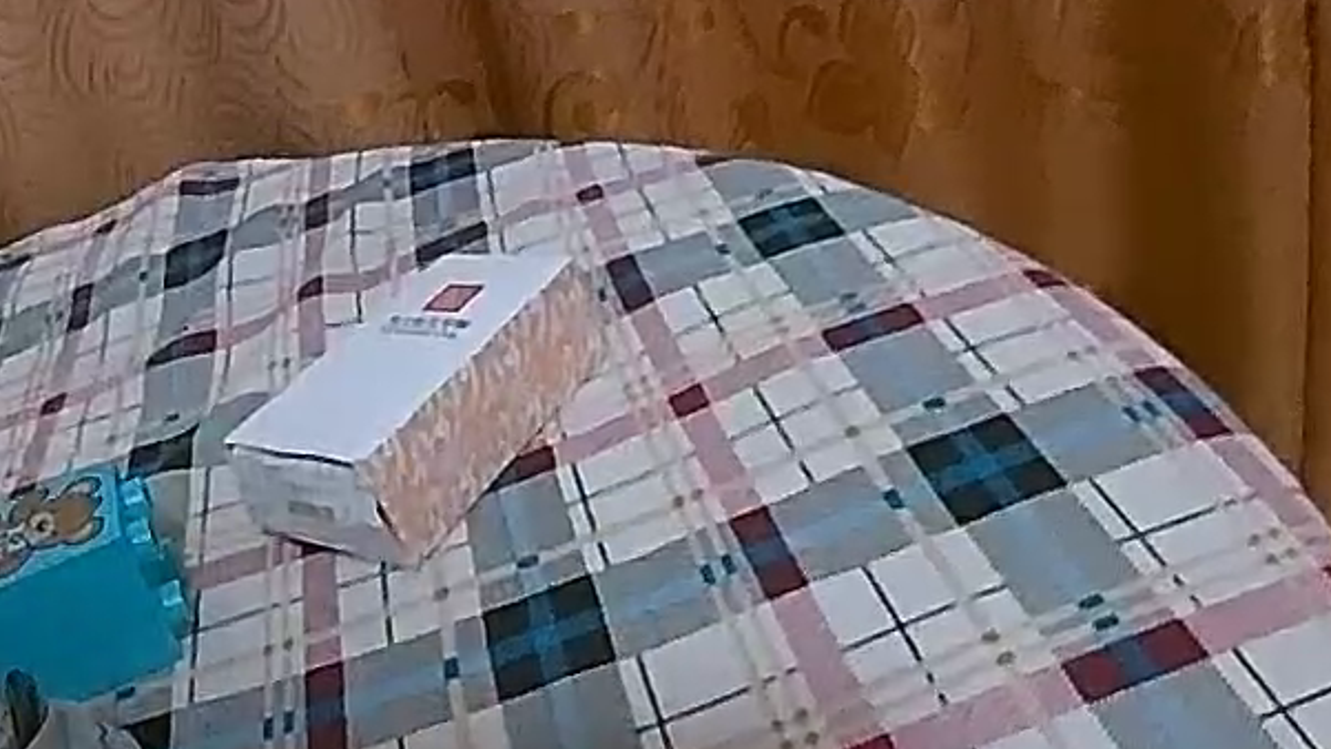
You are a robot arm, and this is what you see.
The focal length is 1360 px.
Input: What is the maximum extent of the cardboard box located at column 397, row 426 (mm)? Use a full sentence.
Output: At its longest, the cardboard box located at column 397, row 426 measures roughly 86 mm.
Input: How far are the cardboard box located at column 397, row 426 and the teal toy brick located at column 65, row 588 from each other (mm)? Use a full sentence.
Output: Going straight from the cardboard box located at column 397, row 426 to the teal toy brick located at column 65, row 588 covers 70 mm.
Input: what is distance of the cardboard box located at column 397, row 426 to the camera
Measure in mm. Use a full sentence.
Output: The cardboard box located at column 397, row 426 has a depth from the camera of 257 mm.
